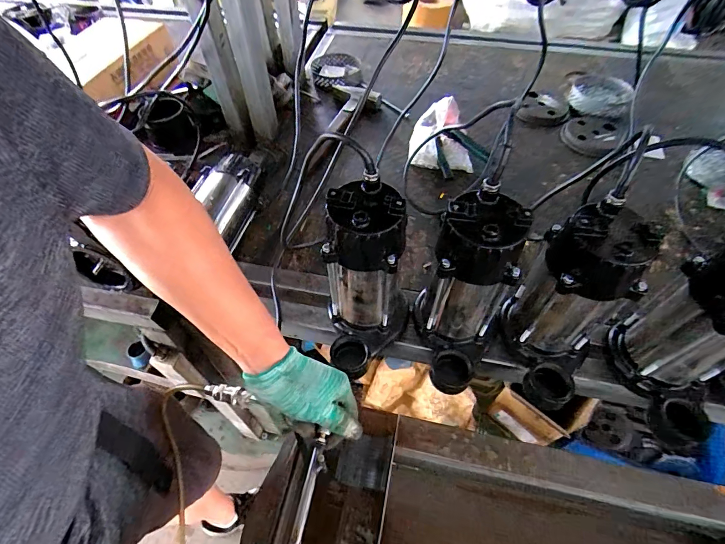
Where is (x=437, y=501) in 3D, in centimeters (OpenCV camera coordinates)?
(12.6, 38.6, 64.2)

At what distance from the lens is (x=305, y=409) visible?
0.403 meters

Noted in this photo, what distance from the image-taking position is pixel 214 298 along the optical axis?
0.383 m

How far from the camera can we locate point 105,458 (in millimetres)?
379

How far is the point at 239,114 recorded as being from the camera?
0.807 meters

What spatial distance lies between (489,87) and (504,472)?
98.3cm

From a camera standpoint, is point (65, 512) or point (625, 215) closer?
point (65, 512)

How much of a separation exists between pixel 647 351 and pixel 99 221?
2.148ft

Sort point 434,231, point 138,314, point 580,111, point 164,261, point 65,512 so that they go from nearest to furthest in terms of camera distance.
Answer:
1. point 65,512
2. point 164,261
3. point 138,314
4. point 434,231
5. point 580,111

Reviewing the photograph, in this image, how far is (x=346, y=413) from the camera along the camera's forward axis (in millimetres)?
432

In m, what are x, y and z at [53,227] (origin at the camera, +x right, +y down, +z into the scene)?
(-0.205, -0.029, 0.253)

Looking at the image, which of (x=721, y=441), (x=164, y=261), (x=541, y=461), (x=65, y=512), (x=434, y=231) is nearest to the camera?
(x=65, y=512)

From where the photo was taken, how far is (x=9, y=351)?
0.700ft

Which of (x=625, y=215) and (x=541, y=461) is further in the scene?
(x=541, y=461)

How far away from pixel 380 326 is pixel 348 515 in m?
0.233

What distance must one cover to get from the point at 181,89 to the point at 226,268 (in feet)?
2.256

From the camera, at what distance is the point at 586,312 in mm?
450

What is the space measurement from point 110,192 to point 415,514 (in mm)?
639

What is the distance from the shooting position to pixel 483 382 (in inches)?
48.38

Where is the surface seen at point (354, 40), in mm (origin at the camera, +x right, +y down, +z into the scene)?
(-25, -692, 1145)

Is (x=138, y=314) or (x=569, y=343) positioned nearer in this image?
(x=569, y=343)

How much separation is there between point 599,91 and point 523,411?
0.854m

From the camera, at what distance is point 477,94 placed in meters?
1.011
